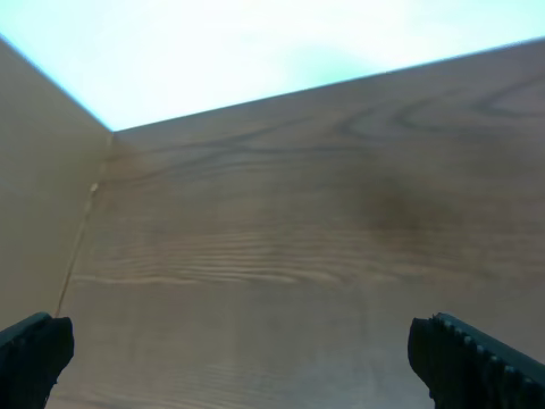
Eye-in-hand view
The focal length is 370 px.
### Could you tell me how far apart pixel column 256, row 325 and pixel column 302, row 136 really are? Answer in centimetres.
31.8

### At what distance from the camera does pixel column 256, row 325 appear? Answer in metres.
0.522

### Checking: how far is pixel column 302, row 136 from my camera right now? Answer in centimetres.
63.8

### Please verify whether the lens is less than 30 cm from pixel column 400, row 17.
No.

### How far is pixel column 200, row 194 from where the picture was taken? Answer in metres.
0.659

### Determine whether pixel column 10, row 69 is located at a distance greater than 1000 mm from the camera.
No.

